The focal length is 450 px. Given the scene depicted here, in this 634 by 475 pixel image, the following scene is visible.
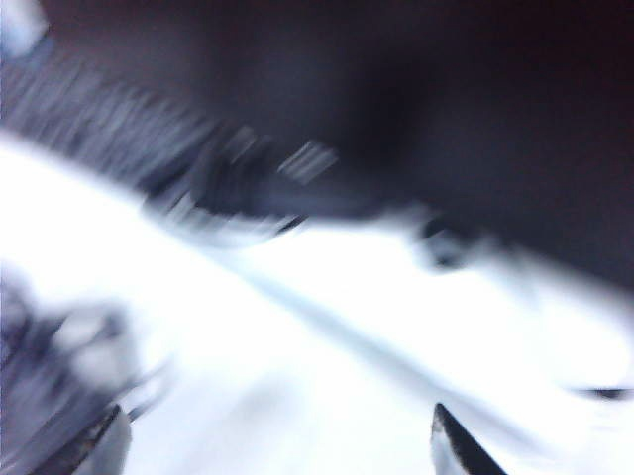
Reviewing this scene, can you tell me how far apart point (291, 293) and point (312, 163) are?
94 millimetres

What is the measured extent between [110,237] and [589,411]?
1.125ft

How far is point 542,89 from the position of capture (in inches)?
6.72

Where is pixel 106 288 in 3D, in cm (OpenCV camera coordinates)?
(-15.0, 3.7, 31.5)

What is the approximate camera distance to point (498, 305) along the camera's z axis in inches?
12.12

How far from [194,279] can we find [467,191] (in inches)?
7.85

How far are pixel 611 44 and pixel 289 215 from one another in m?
0.232

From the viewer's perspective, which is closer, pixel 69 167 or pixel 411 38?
pixel 411 38

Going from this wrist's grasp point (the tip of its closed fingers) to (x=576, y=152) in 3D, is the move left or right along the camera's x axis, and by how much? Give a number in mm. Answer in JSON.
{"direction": "right", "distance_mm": 108}

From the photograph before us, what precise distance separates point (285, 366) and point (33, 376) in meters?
0.147

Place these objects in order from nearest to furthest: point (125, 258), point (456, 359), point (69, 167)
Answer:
point (456, 359) → point (125, 258) → point (69, 167)

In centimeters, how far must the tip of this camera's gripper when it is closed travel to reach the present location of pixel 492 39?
15.3

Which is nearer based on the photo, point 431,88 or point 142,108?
point 431,88

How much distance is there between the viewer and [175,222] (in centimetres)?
35.5

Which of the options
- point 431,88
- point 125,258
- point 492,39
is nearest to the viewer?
point 492,39

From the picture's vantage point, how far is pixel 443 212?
236mm

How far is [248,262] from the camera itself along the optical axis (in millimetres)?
330

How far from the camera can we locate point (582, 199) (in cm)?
18.7

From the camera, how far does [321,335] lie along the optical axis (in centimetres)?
28.5

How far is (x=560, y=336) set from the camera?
289mm

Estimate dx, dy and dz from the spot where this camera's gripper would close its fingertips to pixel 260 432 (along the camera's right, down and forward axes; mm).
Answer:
(-25, 68, 146)

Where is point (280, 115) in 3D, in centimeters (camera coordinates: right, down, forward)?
(-2.4, -7.0, 26.2)

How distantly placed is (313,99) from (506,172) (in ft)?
0.344

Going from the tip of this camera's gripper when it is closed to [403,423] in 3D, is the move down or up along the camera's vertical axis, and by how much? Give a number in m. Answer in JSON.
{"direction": "down", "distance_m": 0.065}

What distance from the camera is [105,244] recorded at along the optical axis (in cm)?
34.6

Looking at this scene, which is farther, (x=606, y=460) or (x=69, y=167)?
(x=69, y=167)

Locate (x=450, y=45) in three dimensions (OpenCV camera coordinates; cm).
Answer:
(5.1, -7.7, 18.1)
